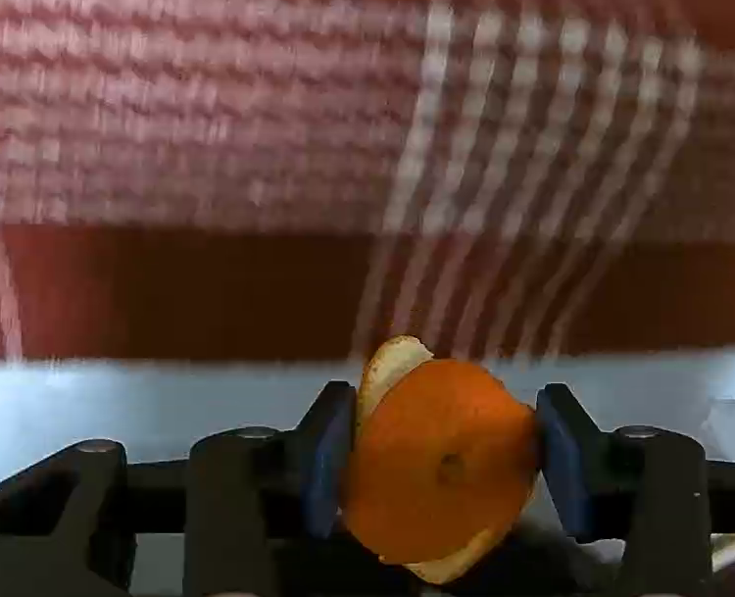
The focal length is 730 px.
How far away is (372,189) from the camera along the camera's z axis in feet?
0.709

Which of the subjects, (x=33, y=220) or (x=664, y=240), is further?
(x=664, y=240)

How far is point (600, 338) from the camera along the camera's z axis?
294 millimetres

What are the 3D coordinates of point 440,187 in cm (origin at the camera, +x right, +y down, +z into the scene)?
(2.2, -3.3, 21.8)

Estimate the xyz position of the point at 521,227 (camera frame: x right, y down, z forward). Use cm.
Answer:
(5.0, -2.3, 23.4)

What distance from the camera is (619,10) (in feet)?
0.648

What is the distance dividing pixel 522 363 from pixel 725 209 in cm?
10.5

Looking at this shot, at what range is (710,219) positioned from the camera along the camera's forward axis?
23.9 centimetres

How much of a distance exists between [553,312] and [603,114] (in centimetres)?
9.4

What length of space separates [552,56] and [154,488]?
6.15 inches

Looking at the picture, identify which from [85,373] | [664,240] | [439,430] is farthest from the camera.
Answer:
[85,373]

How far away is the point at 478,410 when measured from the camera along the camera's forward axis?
0.425ft

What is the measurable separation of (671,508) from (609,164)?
160 mm

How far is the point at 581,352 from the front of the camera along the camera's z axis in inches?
11.82

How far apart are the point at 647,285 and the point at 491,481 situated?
0.164 metres

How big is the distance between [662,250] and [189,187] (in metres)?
0.165

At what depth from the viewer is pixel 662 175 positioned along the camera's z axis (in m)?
0.221

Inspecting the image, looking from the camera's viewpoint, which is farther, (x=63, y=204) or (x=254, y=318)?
(x=254, y=318)

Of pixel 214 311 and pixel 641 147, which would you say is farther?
pixel 214 311

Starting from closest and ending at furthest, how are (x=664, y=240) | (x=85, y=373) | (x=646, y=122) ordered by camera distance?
(x=646, y=122), (x=664, y=240), (x=85, y=373)

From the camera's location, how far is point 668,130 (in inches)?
8.18

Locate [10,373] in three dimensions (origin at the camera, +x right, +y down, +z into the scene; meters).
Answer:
(-0.193, 0.044, 0.360)

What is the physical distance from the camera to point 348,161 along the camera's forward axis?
207mm
